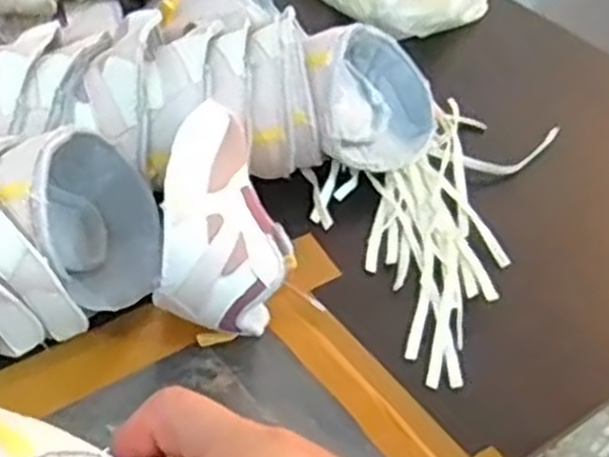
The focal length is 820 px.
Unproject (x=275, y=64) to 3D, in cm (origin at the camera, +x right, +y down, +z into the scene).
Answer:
(-2.2, -10.6, 55.6)

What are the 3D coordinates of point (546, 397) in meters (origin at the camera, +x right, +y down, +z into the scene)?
(0.142, 0.102, 0.516)

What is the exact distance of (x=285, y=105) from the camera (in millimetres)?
562

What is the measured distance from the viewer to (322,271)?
1.821 ft

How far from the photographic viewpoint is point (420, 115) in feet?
2.15

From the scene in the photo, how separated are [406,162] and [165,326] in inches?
9.40

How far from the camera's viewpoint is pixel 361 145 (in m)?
0.62

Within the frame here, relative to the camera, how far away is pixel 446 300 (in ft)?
1.81

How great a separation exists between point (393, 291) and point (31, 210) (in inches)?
9.46

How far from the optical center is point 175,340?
489 millimetres

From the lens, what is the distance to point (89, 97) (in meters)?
0.51

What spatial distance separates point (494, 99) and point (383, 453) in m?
0.41

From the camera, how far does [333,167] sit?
0.61 m

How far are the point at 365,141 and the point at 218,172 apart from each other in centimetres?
19.6

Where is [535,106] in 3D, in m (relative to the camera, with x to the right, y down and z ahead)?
(0.194, -0.102, 0.765)

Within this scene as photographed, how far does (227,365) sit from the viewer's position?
1.591 feet

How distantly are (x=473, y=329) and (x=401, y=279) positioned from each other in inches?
2.18
